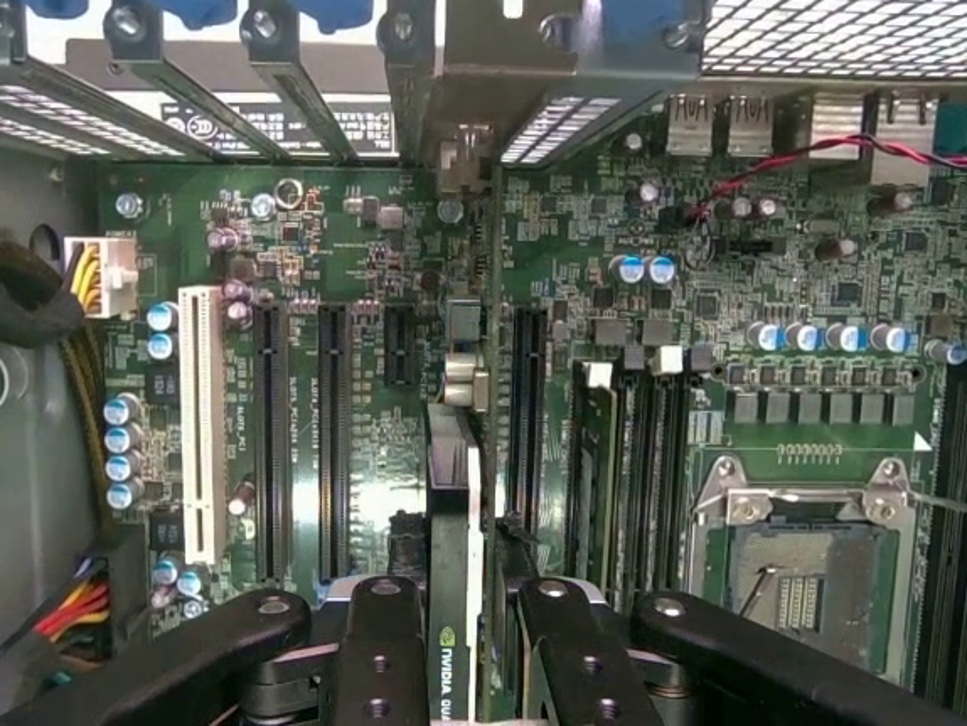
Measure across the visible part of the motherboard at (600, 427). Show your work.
Real span ≈ 27.2 cm
Endpoints: (108, 447), (948, 414)
Span in pixels = √((948 − 108)² + (447 − 414)²) = 841 px
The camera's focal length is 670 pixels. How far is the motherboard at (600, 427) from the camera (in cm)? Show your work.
Depth = focal length × real span / span in pixels = 670 × 27.2 / 841 = 21.7 cm
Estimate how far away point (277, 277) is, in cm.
20.9
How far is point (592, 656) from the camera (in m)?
0.085
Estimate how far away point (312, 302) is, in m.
0.210
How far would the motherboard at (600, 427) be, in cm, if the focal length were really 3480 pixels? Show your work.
Depth = focal length × real span / span in pixels = 3480 × 27.2 / 841 = 112.6 cm
